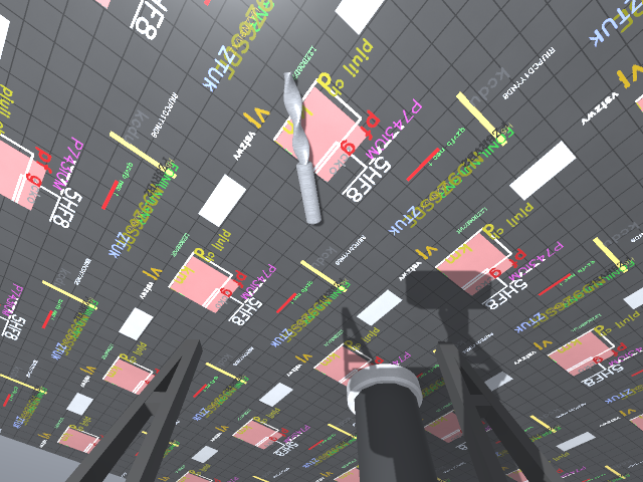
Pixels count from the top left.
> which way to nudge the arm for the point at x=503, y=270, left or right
Right.
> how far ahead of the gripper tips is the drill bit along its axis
Approx. 17.7cm.
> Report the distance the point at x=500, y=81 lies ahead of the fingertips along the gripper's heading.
Approx. 18.5cm.
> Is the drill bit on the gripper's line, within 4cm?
Yep.
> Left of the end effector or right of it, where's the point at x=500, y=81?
Right.
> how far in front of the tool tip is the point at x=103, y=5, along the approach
Approx. 19.3cm.
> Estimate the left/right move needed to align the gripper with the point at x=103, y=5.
Left 14.4cm.
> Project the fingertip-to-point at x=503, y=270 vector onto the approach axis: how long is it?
Approx. 17.7cm.
